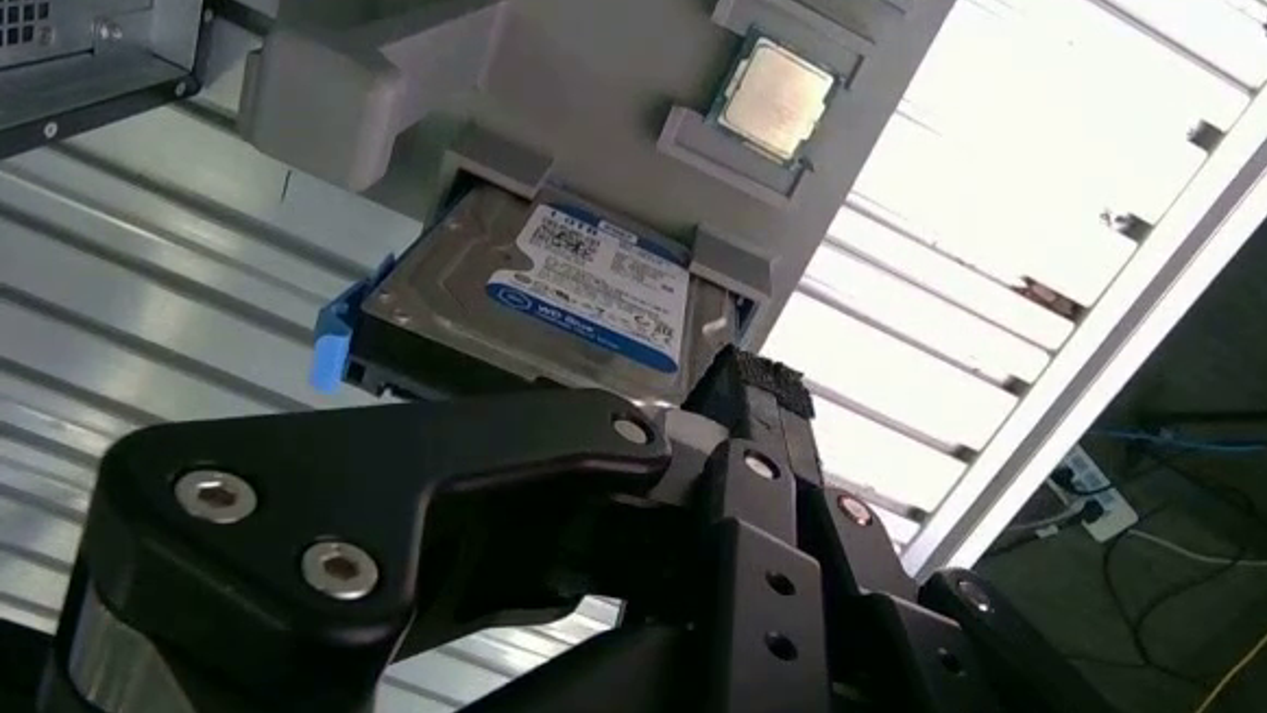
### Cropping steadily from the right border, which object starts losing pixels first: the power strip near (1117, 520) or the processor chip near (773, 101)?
the power strip

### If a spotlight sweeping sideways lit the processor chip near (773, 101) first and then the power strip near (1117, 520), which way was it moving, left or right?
right

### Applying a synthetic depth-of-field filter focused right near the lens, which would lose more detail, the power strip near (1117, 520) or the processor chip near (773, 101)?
the power strip

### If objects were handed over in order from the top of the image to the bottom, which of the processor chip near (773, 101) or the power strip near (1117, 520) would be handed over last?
the power strip

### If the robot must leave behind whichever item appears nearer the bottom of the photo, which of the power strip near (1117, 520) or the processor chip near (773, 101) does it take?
the processor chip

